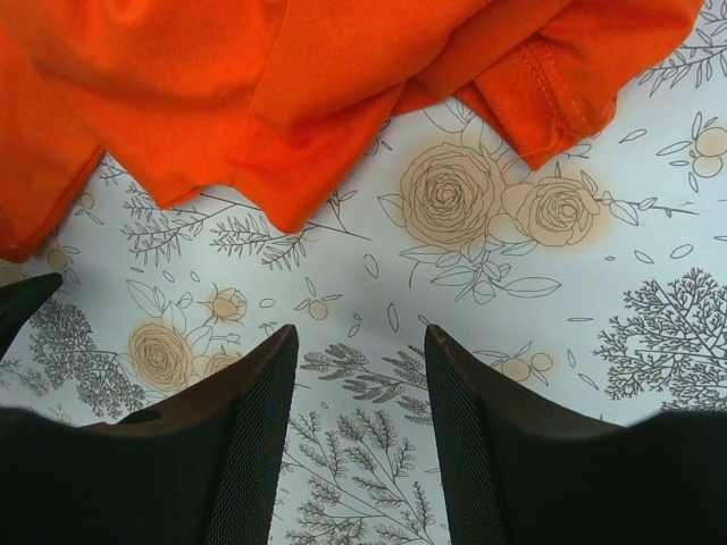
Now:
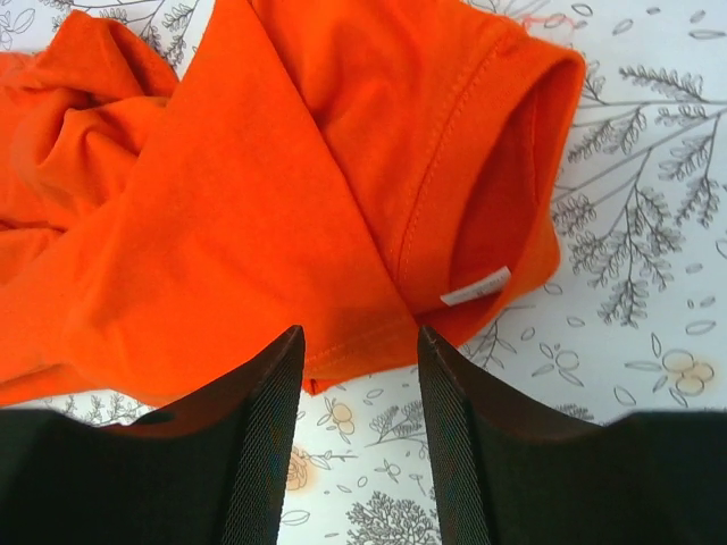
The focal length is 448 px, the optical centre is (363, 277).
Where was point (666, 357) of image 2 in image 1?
out of view
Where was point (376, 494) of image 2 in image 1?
[693, 273]
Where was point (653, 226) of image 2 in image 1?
out of view
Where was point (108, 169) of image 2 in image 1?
out of view
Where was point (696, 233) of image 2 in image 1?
out of view
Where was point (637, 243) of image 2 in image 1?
out of view
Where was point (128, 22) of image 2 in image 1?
out of view
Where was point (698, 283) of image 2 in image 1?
out of view
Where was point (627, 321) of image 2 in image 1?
out of view
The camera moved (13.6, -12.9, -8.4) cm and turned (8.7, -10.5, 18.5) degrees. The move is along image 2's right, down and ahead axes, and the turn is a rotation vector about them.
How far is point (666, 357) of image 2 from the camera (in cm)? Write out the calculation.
Same point in image 1: out of view, so can't triangulate
Depth by eye: about 16.0 cm
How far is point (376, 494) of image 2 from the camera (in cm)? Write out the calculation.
Same point in image 1: (693, 273)
Lens distortion: small
Corrected for the turn = (693, 273) rotated by (-8.7, 10.5, -18.5) degrees = (825, 209)
Disparity in x = 825 - 376 = 449 px
Pixels from centre = 825 - 363 = 462 px
Depth = (focal length * move right - pixels from centre * move ahead) / disparity = (448 * 13.6 - 462 * (-8.4)) / 449 = (6092.8 - (-3880.8)) / 449 = 9973.6 / 449 = 22.2 cm
